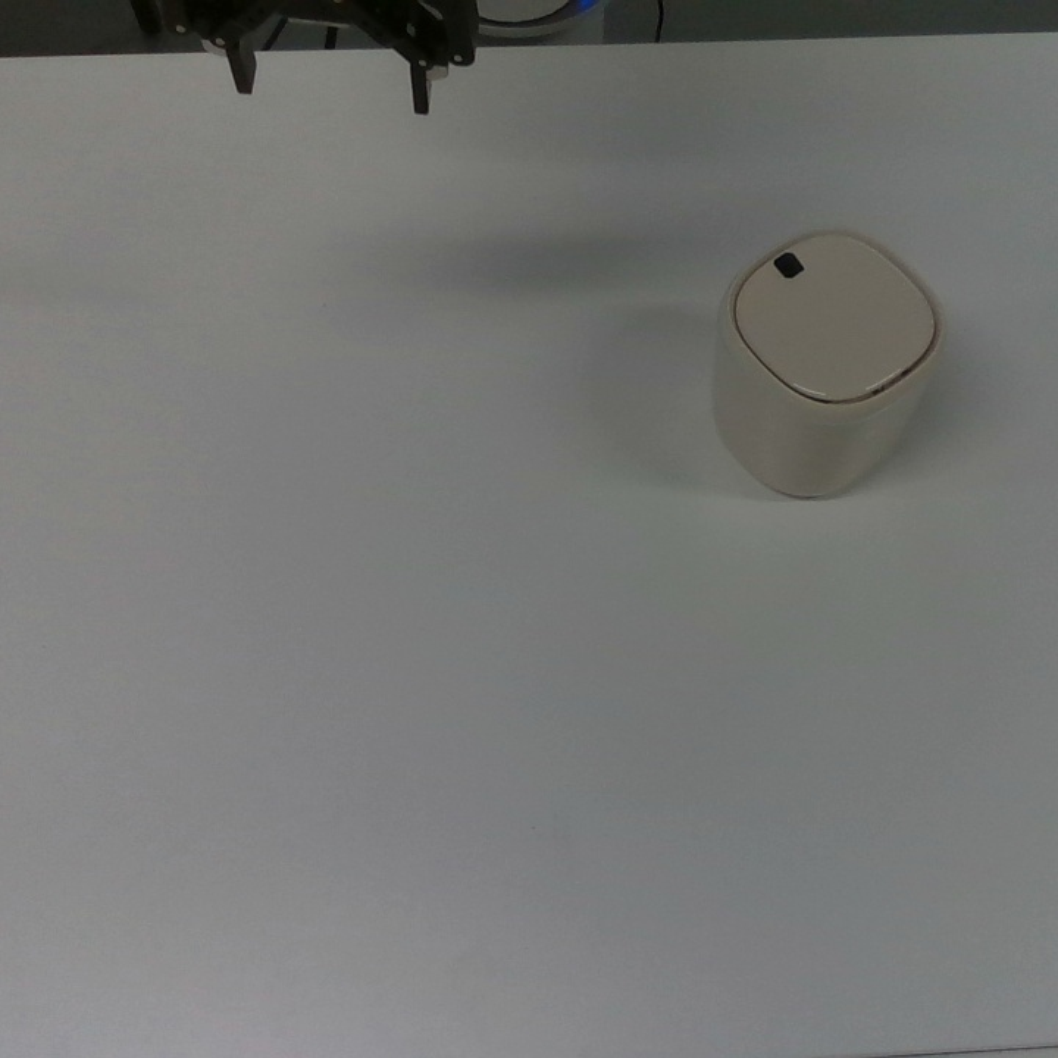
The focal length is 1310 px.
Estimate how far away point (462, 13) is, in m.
0.63
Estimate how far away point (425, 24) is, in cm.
66.0
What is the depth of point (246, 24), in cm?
63.5
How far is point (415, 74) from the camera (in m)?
0.67
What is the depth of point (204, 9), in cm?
64.7
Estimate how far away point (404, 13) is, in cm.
64.4
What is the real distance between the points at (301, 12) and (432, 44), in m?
0.06
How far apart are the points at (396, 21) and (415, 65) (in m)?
0.03
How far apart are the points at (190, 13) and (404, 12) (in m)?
0.10
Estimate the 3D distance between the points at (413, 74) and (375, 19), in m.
0.04
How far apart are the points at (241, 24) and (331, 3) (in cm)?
5.3
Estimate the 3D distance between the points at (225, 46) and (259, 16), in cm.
4.6
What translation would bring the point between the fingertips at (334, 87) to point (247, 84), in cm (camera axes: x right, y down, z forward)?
-4.2, 0.3, -1.4
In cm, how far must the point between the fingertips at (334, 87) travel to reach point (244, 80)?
4.6
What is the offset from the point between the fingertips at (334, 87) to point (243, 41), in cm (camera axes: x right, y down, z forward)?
-4.0, -1.3, -3.1
